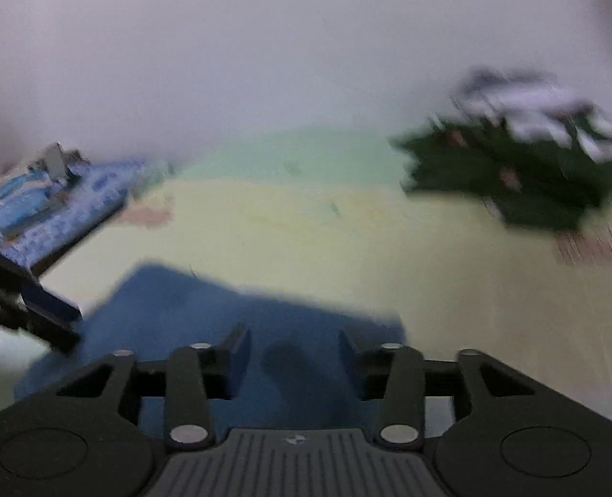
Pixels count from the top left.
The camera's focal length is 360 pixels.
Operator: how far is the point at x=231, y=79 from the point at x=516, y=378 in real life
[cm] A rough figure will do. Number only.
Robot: 75
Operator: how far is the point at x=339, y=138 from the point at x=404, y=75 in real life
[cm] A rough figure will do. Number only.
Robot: 18
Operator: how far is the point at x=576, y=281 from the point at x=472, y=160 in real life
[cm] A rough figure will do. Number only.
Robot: 22
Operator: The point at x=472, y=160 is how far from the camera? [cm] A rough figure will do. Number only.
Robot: 42
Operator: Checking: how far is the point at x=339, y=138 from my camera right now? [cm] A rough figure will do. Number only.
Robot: 67
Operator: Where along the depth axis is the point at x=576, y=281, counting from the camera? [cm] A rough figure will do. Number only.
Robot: 27
